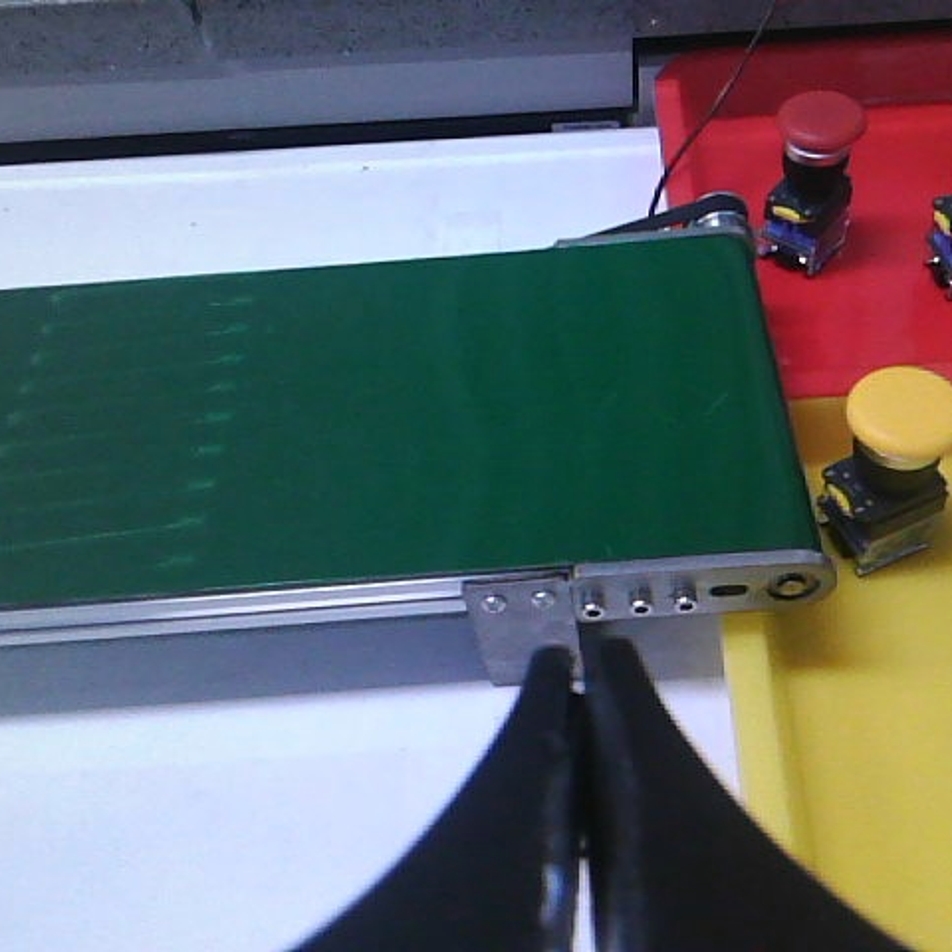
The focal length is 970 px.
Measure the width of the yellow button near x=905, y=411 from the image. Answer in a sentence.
The yellow button near x=905, y=411 measures 3.5 cm across.
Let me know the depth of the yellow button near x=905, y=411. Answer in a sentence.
In this image, the depth of the yellow button near x=905, y=411 is roughly 31.5 cm.
